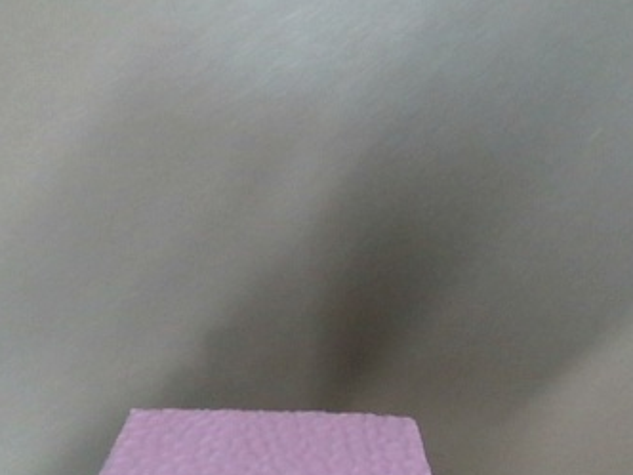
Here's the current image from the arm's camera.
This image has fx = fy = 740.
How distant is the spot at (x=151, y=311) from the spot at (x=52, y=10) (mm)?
86
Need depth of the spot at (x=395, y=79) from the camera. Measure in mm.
203
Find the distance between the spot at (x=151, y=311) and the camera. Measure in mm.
215
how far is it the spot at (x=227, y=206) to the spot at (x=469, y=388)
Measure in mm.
90
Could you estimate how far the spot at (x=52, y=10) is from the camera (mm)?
200
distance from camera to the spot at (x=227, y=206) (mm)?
209
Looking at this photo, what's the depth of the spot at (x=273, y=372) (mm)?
218
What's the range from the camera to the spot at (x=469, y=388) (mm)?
219
